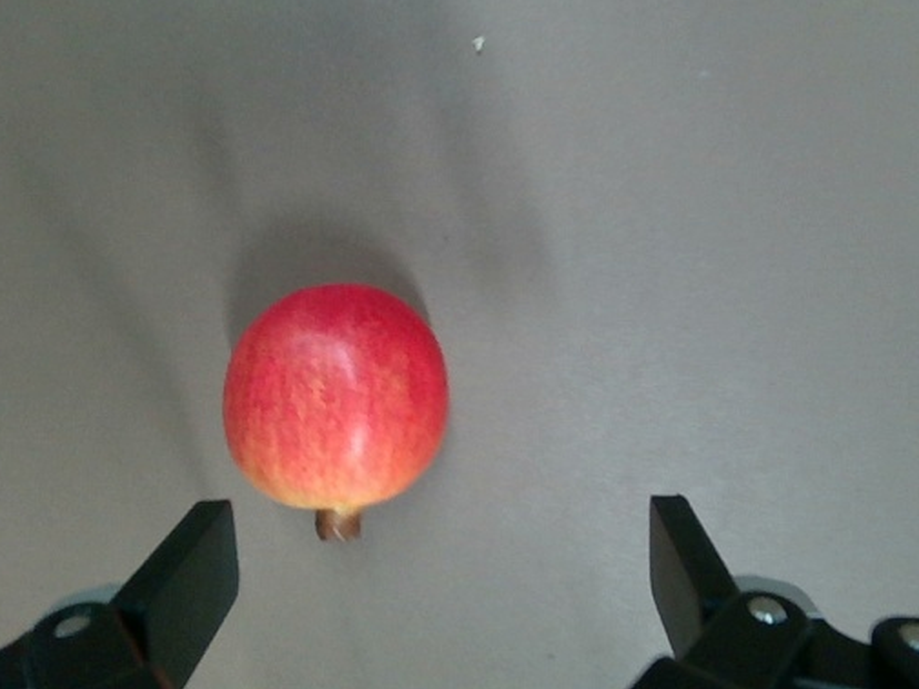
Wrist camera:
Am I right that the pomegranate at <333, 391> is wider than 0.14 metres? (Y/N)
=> N
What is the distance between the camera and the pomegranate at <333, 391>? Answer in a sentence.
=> In this image, the depth of the pomegranate at <333, 391> is roughly 21.3 centimetres.
